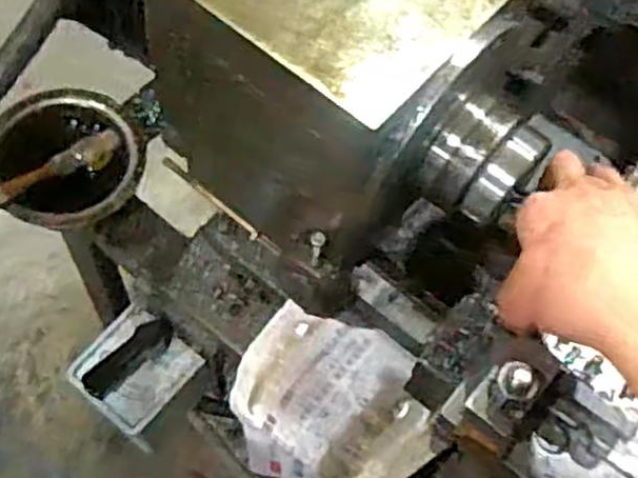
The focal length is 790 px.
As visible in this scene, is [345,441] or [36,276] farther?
[36,276]

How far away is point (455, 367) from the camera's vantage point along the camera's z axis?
0.508 metres

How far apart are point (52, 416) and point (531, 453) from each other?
3.512 feet

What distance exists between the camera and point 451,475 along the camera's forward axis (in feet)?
1.525

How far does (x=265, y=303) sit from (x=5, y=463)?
0.848 meters

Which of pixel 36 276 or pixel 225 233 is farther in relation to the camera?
pixel 36 276

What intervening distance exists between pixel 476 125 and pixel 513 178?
3.7 centimetres

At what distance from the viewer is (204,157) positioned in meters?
0.579

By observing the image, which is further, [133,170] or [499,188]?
[133,170]

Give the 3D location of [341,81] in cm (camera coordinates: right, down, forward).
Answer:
(1.2, -8.1, 41.2)

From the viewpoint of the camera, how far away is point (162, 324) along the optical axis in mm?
693

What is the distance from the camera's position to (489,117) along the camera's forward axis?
46.2 centimetres

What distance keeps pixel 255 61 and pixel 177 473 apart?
1002mm

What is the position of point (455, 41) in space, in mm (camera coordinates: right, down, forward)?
(74, -107, 435)

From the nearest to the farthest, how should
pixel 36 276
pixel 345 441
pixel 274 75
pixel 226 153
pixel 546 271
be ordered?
1. pixel 546 271
2. pixel 274 75
3. pixel 226 153
4. pixel 345 441
5. pixel 36 276

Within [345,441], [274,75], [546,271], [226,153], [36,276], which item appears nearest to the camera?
[546,271]

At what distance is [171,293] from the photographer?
0.690 metres

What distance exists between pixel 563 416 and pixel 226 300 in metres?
0.333

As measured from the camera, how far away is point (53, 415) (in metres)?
1.318

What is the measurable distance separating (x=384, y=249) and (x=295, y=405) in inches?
6.03

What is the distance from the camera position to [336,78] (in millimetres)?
412

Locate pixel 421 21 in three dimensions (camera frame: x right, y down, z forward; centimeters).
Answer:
(5.6, -11.9, 43.8)

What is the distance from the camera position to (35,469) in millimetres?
1295
